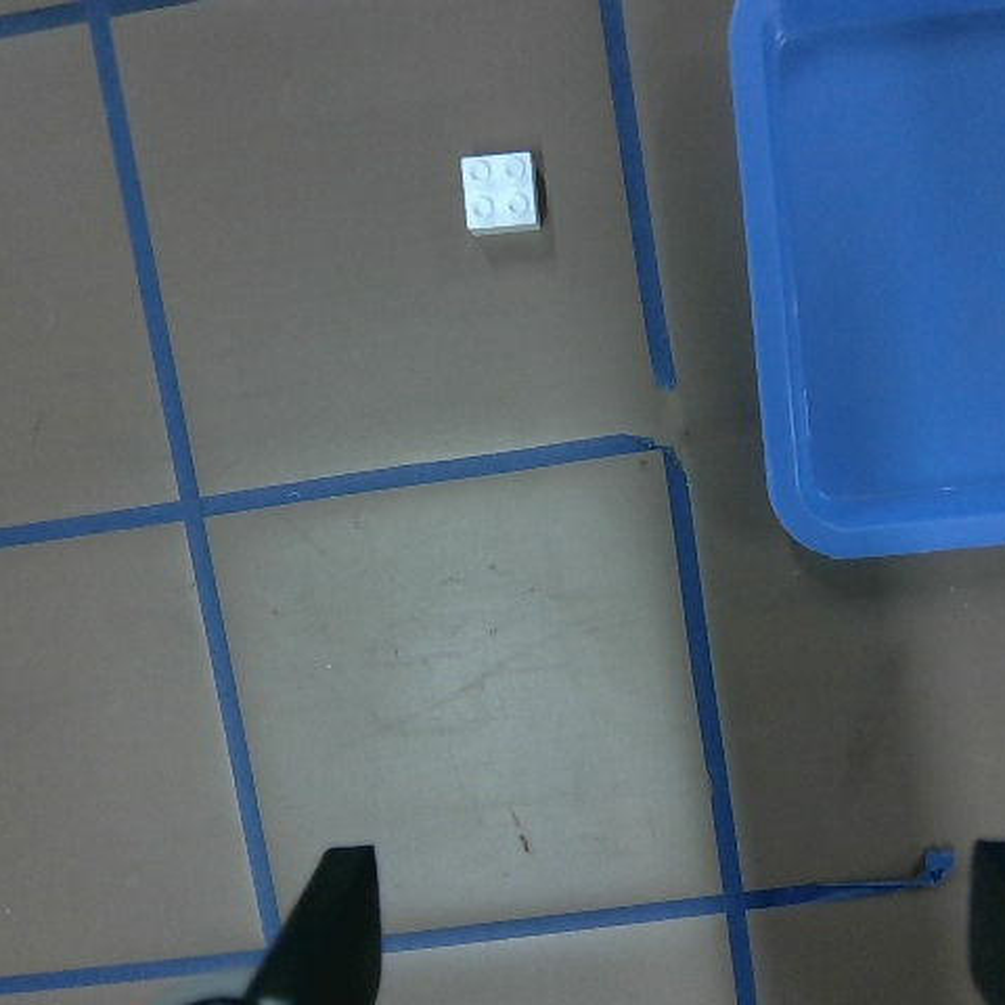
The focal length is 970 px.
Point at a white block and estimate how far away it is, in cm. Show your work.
Pixel: (499, 179)
Edge pixels: (496, 156), (504, 231)
Apparent size = sqrt((504 - 496)**2 + (231 - 156)**2) = 75 px
True size ~ 3.4 cm
Distance = focal length * true size / apparent size = 970 * 3.4 / 75 = 44.0 cm
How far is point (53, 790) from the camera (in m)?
0.500
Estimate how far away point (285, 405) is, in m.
0.473
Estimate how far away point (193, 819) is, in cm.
49.9
